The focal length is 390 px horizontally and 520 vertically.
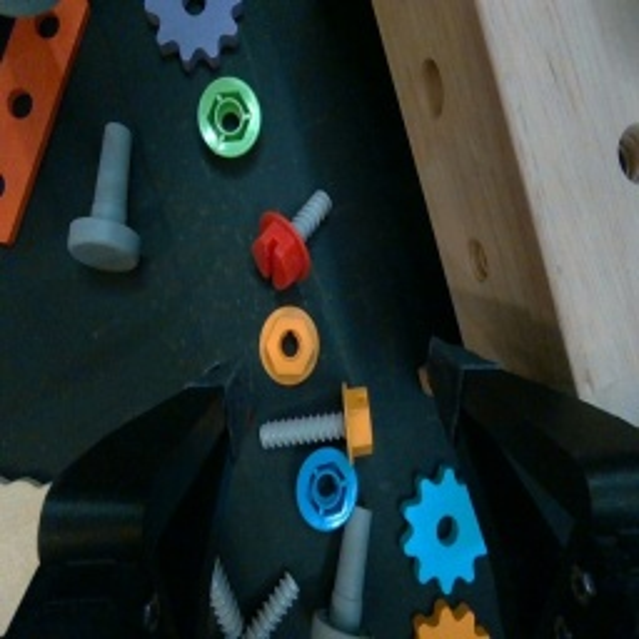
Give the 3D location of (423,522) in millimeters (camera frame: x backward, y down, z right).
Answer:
(-196, 77, 51)

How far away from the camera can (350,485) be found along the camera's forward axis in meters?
0.188

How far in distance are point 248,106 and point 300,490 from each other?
5.67 inches

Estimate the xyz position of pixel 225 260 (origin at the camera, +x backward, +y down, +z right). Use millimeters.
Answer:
(-198, -21, -48)

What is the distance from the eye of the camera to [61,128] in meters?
0.193

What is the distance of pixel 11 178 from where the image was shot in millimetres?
186

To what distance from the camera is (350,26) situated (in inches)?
8.55

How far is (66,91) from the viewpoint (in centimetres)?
19.5

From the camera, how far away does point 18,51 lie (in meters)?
0.191

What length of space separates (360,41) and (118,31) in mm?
128

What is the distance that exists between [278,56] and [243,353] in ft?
0.396

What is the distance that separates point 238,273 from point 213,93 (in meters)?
0.068

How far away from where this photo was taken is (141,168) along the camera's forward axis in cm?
19.6

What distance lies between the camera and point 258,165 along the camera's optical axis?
0.204 metres
